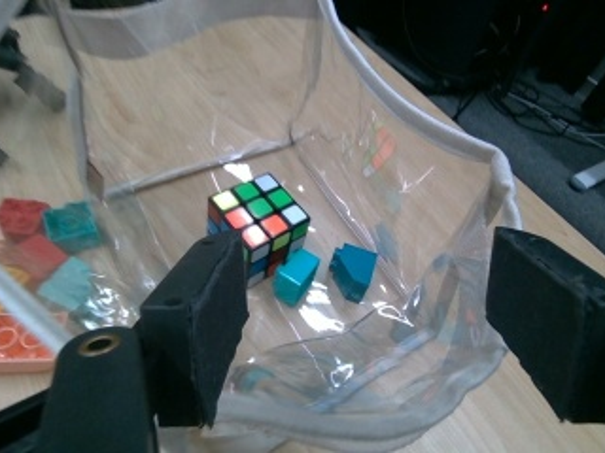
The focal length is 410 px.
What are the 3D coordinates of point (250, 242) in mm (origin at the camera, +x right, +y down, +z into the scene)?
(-35, 11, 286)

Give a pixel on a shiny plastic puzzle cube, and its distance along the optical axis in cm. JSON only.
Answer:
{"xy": [258, 221], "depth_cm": 29.8}

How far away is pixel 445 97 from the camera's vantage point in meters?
1.735

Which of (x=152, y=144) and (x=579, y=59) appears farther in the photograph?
(x=579, y=59)

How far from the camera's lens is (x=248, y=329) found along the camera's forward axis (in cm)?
30.9

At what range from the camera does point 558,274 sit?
0.073m

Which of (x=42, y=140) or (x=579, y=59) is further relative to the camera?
(x=579, y=59)

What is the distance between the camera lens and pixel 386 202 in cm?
40.7

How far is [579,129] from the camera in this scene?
173.9 cm

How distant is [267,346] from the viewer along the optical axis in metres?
0.303

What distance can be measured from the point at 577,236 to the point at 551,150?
1445 mm

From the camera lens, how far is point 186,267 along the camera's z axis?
82 millimetres

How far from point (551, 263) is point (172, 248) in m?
0.305

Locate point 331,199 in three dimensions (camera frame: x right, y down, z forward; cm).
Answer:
(2.9, -2.6, 40.0)

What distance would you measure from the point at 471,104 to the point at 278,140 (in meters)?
1.567

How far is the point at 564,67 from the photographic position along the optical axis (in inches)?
73.96

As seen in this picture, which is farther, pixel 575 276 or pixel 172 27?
pixel 172 27

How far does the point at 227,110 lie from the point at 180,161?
91 millimetres
